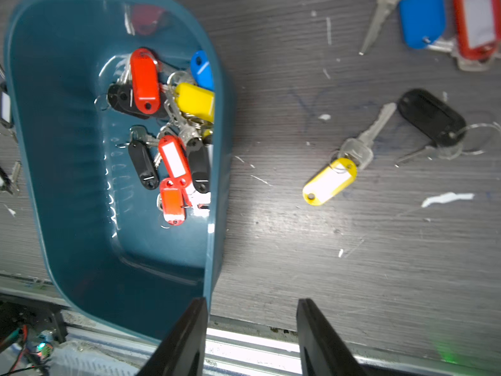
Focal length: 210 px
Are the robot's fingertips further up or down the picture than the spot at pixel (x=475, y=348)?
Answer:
up
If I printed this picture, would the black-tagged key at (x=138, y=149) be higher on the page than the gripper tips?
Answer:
yes
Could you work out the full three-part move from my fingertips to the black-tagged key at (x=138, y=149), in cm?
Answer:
12 cm to the left, then 3 cm up, then 13 cm forward
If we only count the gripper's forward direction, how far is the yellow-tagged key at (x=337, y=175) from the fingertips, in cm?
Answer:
10 cm
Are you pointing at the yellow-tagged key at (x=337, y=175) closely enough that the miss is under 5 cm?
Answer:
no
